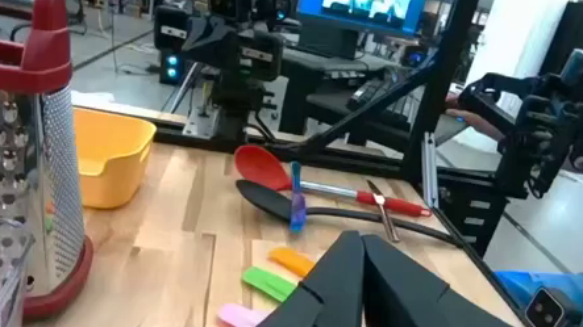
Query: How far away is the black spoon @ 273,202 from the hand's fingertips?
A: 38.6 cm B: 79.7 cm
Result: A
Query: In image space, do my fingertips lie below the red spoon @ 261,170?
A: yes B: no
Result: A
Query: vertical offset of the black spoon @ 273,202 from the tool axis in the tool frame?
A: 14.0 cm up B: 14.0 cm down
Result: B
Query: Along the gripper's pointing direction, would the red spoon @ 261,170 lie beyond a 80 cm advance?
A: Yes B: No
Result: B
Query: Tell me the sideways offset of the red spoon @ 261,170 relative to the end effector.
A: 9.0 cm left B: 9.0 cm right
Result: A
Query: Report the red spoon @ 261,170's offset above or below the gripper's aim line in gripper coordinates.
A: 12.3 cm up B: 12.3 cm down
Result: B
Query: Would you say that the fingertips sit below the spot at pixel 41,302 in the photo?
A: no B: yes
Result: A
